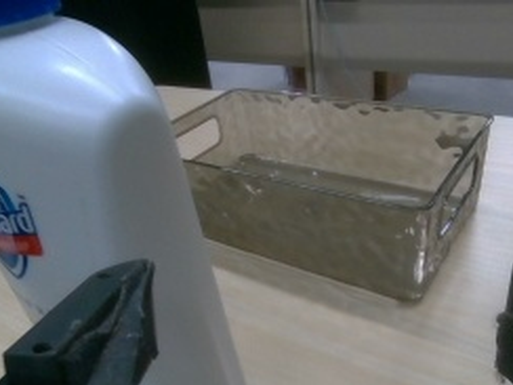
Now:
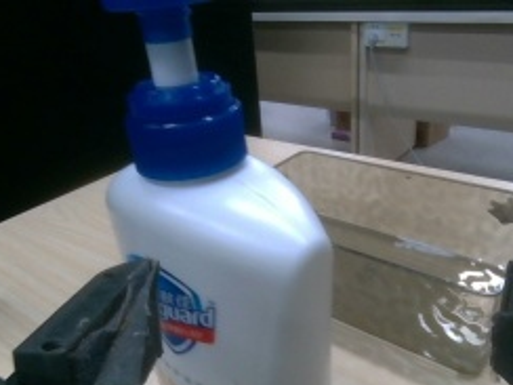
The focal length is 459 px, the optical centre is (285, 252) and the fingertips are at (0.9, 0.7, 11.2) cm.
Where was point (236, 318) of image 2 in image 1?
[54, 215]
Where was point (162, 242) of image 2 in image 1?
out of view
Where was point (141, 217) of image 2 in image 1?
out of view
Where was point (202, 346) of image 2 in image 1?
[34, 261]
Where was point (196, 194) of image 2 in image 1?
out of view
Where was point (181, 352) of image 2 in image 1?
[20, 275]
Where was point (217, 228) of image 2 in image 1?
[2, 90]
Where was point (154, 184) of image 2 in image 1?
out of view
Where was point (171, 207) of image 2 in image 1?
out of view
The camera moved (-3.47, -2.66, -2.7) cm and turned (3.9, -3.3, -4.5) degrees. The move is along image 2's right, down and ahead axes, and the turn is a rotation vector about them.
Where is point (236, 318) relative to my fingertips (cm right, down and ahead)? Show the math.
Match in image 1: (54, 215)
Lens distortion: small
Corrected for the turn = (54, 215) rotated by (-3.9, 3.3, 4.5) degrees = (89, 230)
Parallax in x = 89 − 236 = -147 px
Pixels from centre = 89 − 285 = -196 px
Depth = (focal length × move right − pixels from centre × move ahead) ÷ parallax = (459 × (-3.47) − (-196) × (-2.7)) ÷ (-147) = (-1592.73 − 529.2) ÷ (-147) = -2121.93 ÷ (-147) = 14.4 cm
Right of the camera = (x − centre x) × depth ÷ focal length = (236 − 285) × 14.4 ÷ 459 = -1.5 cm
Down from the camera = (y − centre y) × depth ÷ focal length = (318 − 252) × 14.4 ÷ 459 = 2.1 cm
From the fingertips = (right, down, depth) − fingertips = (-1.5, 2.1, 14.4) − (0.9, 0.7, 11.2) = (-2.4, 1.4, 3.2) cm
If I closed now, would that point be between the fingertips? no
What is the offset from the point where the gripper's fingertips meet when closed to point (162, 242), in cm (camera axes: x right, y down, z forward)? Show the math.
Match in image 1: out of view, so can't triangulate
Depth ≈ 14.4 cm
Right of the camera = (x − centre x) × depth ÷ focal length = (162 − 285) × 14.4 ÷ 459 = -3.9 cm
Down from the camera = (y − centre y) × depth ÷ focal length = (242 − 252) × 14.4 ÷ 459 = -0.3 cm
From the fingertips = (right, down, depth) − fingertips = (-3.9, -0.3, 14.4) − (0.9, 0.7, 11.2) = (-4.8, -1.0, 3.2) cm
If I closed now, would that point be between the fingertips? no
